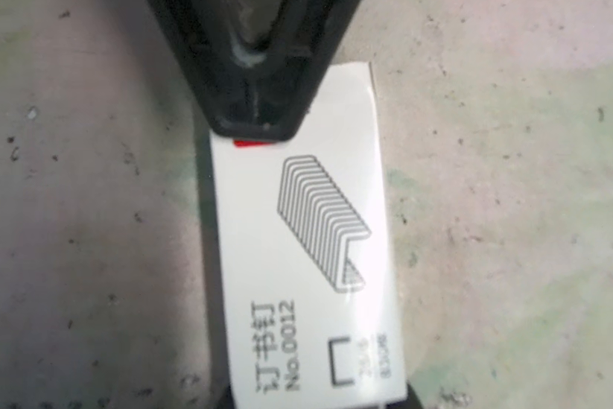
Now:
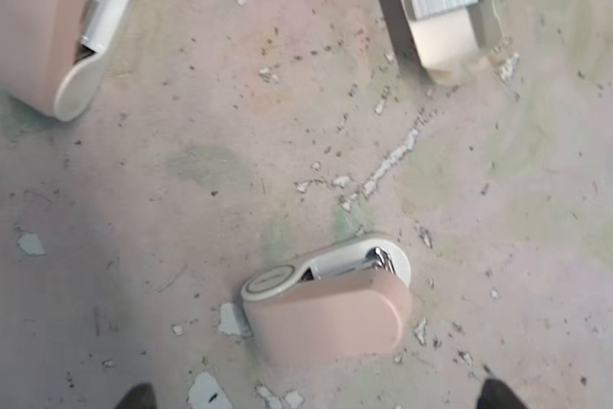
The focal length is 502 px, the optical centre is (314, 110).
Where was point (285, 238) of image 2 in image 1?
out of view
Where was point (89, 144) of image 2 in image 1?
out of view
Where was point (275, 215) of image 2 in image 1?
out of view
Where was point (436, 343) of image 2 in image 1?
out of view
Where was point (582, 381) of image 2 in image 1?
out of view
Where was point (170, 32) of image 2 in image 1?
out of view
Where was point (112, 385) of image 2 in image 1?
out of view
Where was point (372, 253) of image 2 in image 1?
out of view
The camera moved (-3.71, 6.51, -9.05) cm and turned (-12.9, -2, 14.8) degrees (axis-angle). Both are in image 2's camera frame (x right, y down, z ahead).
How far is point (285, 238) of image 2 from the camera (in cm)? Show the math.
Match in image 1: out of view, so can't triangulate
Estimated depth ≈ 21.2 cm
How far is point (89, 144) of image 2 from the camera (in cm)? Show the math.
Match in image 1: out of view, so can't triangulate
Estimated depth ≈ 21.4 cm
